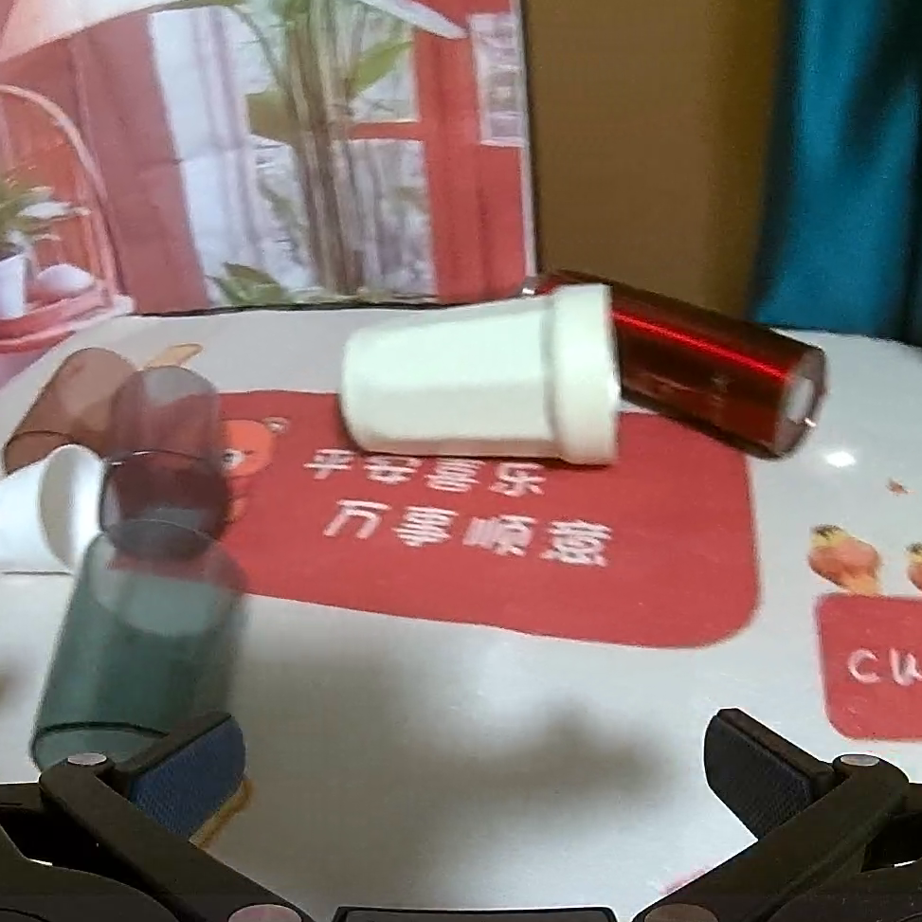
If a divider is placed between the white paper cup at (520, 380) and the red metallic cylinder at (742, 380), on which side of it in the image does the red metallic cylinder at (742, 380) end up, right or left? right
Which way, left or right in the image, would the red metallic cylinder at (742, 380) be shoved if the white paper cup at (520, 380) were pushed straight into it? right
